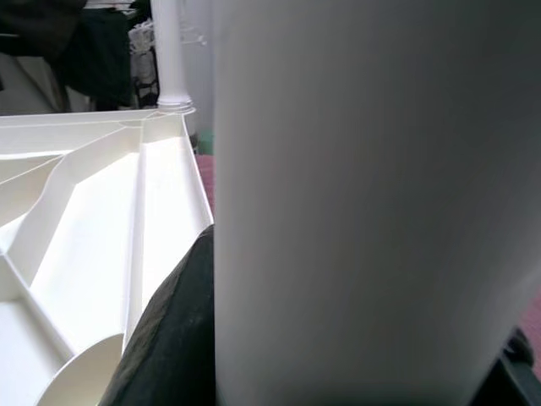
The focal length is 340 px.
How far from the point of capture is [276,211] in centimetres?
6.2

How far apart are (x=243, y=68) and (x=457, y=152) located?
0.129 ft

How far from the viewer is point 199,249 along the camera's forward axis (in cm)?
7.2

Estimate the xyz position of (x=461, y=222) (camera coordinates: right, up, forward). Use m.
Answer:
(0.032, -0.004, 0.057)

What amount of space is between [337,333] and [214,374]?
2.4 cm

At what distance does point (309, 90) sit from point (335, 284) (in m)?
0.034

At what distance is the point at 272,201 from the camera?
0.203 feet

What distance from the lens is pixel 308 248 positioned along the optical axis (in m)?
0.061

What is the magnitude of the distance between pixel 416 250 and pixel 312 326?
0.024 metres

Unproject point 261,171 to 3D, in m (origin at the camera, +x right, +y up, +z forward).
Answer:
(-0.002, 0.005, 0.061)

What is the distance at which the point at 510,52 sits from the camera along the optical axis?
0.165 ft

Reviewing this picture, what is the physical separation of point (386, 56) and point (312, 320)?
0.156 feet

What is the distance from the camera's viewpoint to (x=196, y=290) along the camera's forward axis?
63 millimetres

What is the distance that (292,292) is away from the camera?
63 mm

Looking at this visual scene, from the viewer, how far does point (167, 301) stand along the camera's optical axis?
60mm

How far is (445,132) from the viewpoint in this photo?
55 mm

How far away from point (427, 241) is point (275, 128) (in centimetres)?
3.2

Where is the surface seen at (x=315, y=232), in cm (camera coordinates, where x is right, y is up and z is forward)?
(0.8, -0.6, 6.0)
